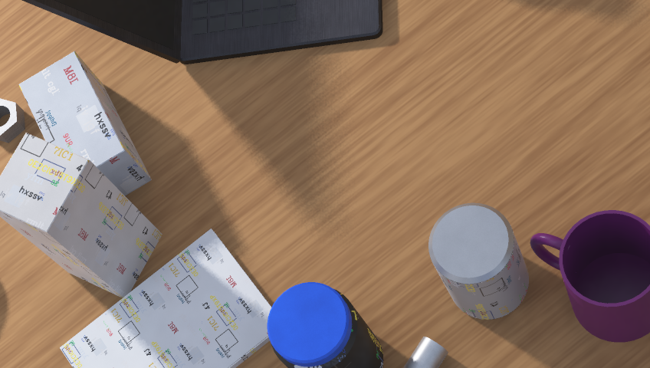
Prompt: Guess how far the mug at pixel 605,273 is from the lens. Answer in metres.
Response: 1.35

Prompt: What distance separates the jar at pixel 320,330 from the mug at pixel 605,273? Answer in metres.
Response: 0.27

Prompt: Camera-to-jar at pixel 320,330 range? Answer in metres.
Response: 1.27

